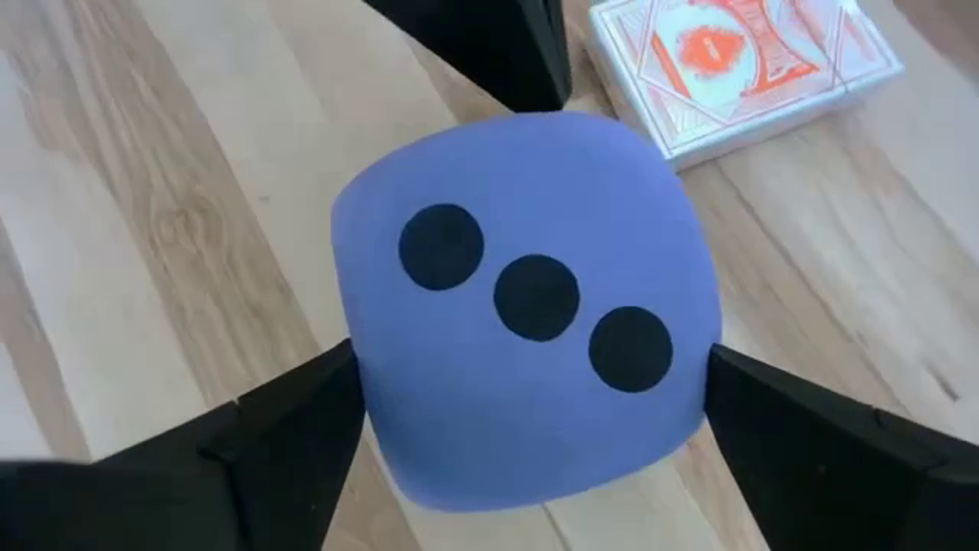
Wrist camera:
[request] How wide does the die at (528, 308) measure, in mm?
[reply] ~75 millimetres
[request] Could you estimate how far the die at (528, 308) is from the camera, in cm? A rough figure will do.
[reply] ~10 centimetres
